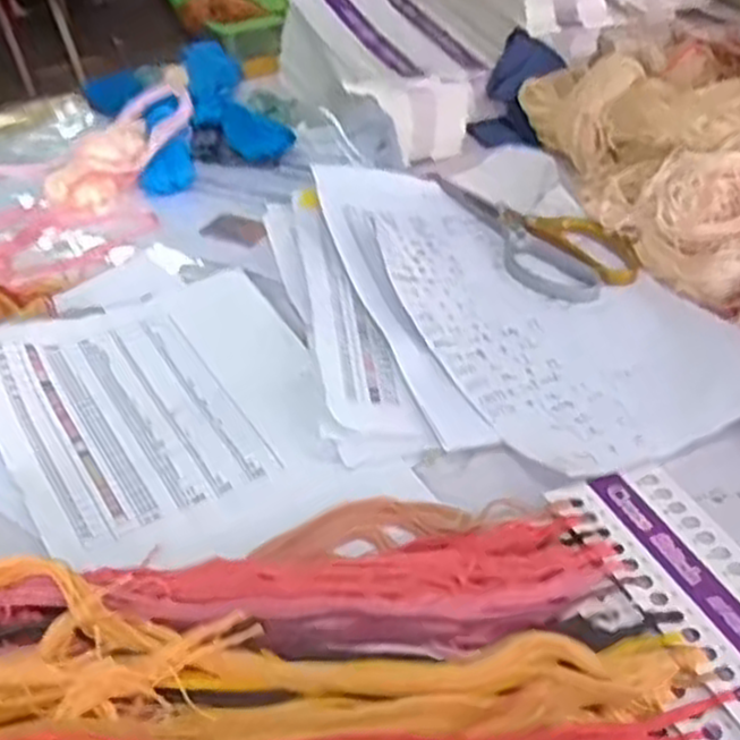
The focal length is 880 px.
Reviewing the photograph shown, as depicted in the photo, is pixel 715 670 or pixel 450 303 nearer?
pixel 715 670

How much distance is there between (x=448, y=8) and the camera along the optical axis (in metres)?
1.01

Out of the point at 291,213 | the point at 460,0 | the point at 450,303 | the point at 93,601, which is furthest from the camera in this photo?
the point at 460,0

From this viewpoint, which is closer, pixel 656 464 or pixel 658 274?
pixel 656 464

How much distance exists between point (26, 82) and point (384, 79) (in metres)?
2.06

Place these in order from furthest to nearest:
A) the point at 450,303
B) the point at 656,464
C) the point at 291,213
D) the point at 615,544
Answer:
the point at 291,213
the point at 450,303
the point at 656,464
the point at 615,544

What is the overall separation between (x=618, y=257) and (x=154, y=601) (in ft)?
1.52

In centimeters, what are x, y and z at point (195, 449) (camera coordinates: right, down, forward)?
(-10.8, 5.2, 56.3)

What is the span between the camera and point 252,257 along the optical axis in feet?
2.40

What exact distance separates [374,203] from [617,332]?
0.761 ft

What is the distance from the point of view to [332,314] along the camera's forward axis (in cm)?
64.1

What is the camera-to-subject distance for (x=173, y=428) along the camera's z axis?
57.8 cm

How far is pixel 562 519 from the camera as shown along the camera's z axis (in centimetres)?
48.8

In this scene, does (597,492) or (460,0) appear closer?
(597,492)

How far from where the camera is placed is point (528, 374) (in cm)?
60.2

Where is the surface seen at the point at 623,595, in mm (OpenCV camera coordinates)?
(135, 119, 442)

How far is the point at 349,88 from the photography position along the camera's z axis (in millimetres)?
805

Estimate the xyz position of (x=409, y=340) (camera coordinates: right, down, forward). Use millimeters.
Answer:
(29, -17, 621)

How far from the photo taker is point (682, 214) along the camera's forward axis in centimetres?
67.4

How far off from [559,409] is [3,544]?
0.34 m

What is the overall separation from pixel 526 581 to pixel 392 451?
0.14 metres

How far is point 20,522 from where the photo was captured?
515mm

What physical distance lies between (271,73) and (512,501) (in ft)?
2.23
